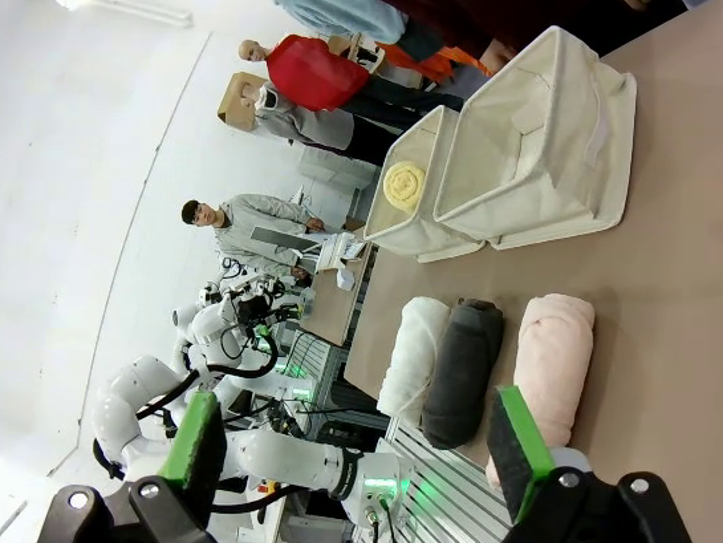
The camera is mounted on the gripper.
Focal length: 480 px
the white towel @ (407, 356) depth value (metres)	0.78
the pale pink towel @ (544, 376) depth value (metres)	0.45
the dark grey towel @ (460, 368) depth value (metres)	0.63
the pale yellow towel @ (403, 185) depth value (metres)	0.77
